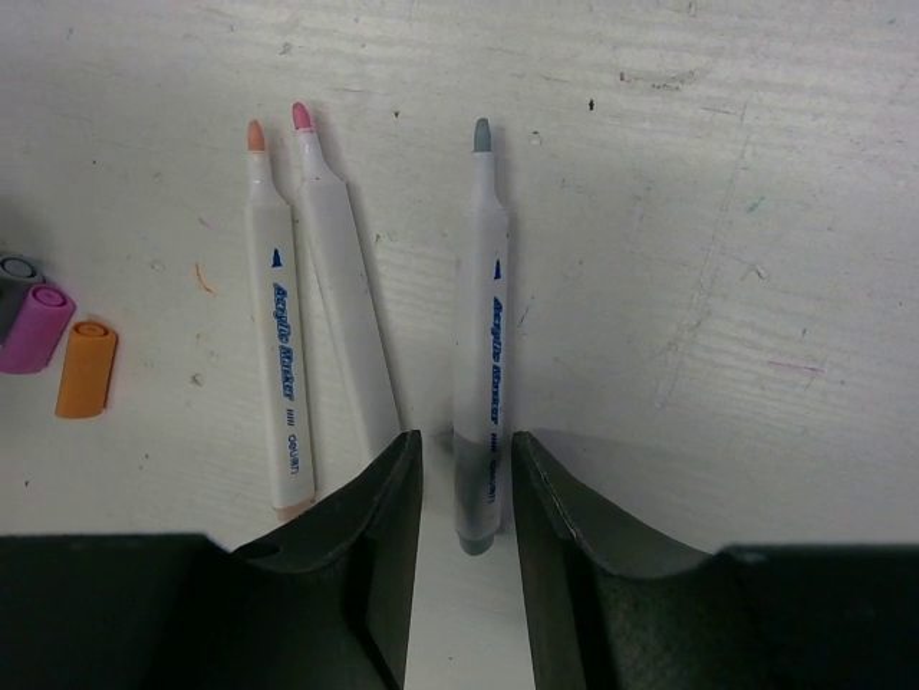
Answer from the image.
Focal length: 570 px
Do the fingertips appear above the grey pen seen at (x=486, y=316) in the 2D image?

no

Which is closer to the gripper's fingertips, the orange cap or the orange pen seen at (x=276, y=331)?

the orange pen

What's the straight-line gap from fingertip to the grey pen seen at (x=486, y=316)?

around 0.028 meters

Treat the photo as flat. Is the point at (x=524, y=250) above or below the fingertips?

above

